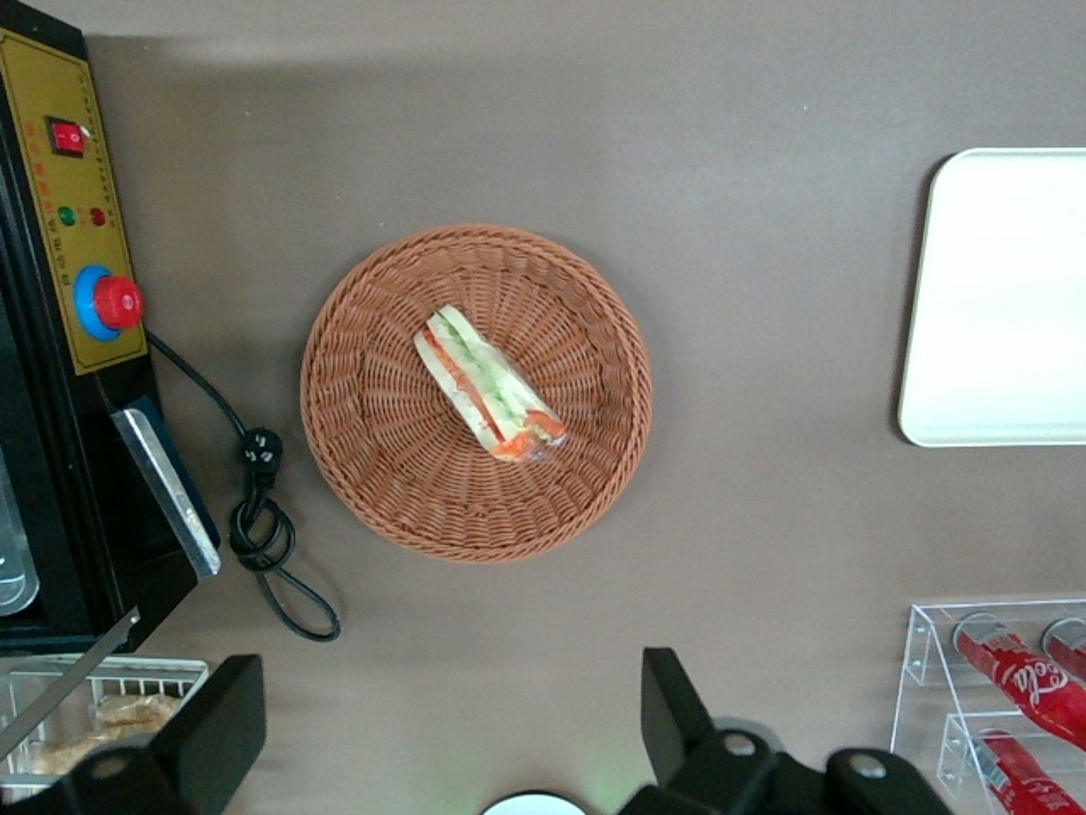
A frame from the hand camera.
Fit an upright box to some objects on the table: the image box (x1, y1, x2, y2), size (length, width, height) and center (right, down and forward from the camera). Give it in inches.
- black power cord: [144, 329, 341, 642]; [12.5, 3.3, 1.1]; [-10.4, 2.9, 23.9] in

